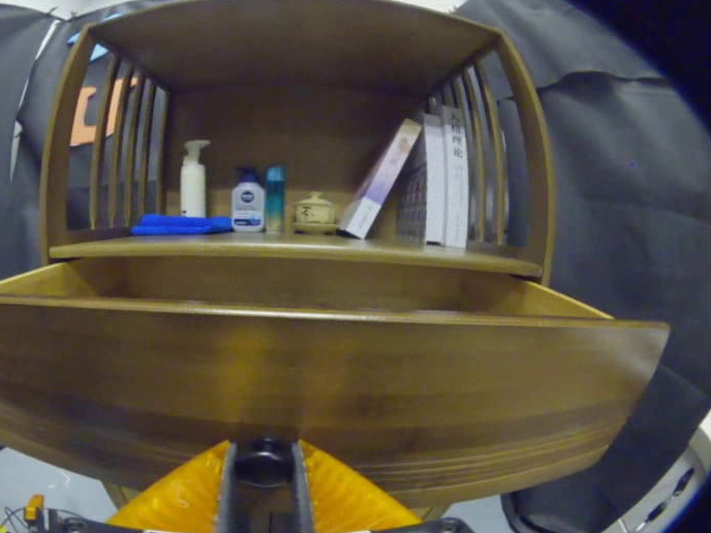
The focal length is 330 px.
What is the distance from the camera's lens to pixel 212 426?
12.2cm

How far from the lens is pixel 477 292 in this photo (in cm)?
40.5

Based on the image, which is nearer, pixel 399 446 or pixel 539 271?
pixel 399 446

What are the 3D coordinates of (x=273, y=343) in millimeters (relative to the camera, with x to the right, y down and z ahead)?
(-31, 34, 122)

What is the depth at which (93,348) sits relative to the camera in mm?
108

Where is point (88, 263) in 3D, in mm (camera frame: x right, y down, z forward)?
(-286, -15, 279)

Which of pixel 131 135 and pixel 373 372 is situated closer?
pixel 373 372

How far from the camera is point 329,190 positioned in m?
0.624

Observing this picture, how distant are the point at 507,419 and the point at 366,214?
0.386 m

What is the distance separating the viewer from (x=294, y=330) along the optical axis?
12.2 cm

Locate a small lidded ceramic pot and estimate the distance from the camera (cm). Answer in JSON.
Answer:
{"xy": [315, 213], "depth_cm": 55.6}

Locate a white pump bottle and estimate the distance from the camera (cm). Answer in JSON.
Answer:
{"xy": [193, 180], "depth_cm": 51.1}

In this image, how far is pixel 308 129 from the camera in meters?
0.598

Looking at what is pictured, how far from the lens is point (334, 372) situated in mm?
127

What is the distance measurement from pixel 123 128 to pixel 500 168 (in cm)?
56.2

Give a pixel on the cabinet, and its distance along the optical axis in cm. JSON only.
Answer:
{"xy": [292, 144], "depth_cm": 60.0}

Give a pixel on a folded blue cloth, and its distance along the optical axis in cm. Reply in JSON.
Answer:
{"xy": [179, 225], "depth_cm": 45.6}

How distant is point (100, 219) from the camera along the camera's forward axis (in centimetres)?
36.3

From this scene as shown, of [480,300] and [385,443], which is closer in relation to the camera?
[385,443]

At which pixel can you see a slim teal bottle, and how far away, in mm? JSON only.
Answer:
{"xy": [275, 199], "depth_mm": 585}

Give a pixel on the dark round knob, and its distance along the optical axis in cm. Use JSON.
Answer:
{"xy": [263, 461], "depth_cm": 10.5}

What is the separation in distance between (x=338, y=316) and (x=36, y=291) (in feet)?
0.893

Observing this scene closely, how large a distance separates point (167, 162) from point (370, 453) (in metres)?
0.670
